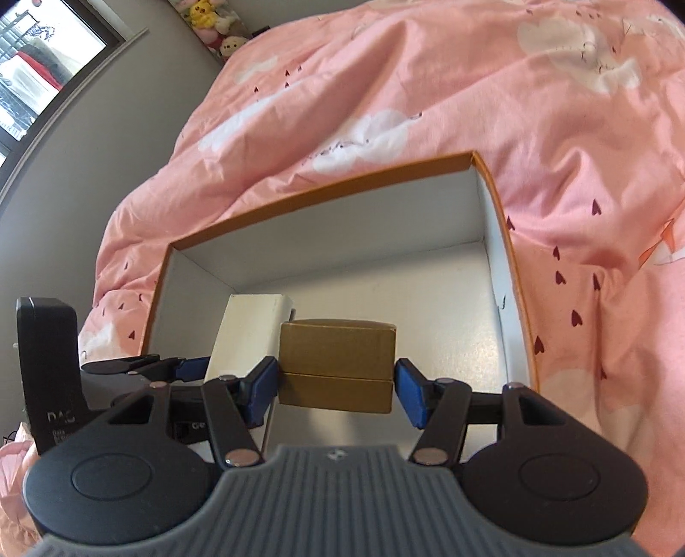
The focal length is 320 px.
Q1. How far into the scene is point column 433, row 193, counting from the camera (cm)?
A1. 22.6

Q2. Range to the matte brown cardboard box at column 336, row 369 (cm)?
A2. 13.2

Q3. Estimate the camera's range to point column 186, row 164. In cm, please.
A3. 44.6

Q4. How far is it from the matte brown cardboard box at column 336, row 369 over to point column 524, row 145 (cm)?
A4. 25.6

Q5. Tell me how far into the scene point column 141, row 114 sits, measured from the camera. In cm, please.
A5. 119.5

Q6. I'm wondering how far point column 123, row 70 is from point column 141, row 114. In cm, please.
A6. 28.1

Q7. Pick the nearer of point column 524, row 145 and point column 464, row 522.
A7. point column 464, row 522

